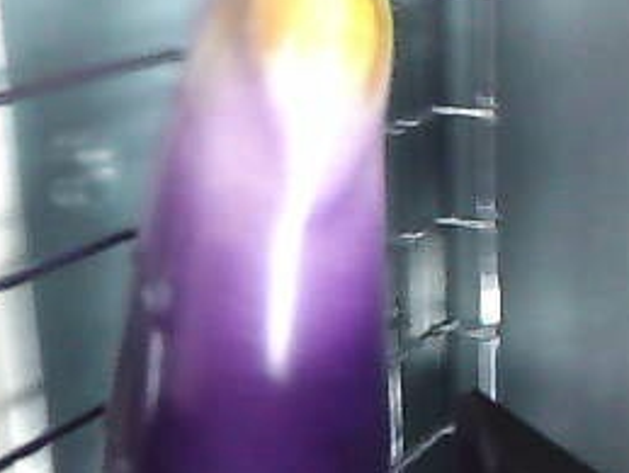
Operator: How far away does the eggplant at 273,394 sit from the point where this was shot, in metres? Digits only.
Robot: 0.099
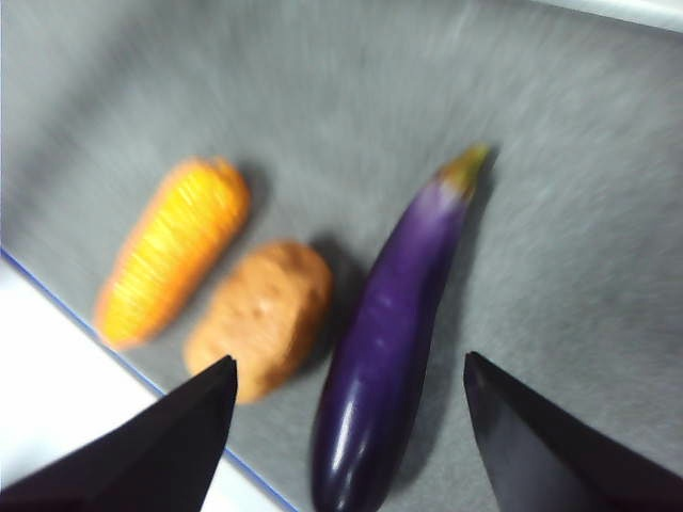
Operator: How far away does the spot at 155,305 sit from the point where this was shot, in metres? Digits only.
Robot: 0.294
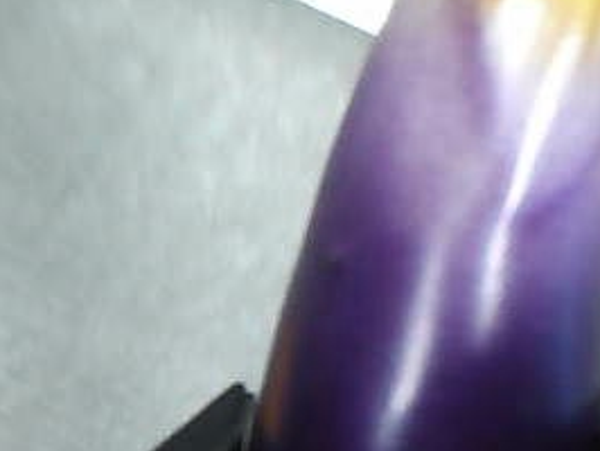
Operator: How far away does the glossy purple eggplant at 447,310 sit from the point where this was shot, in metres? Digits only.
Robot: 0.087
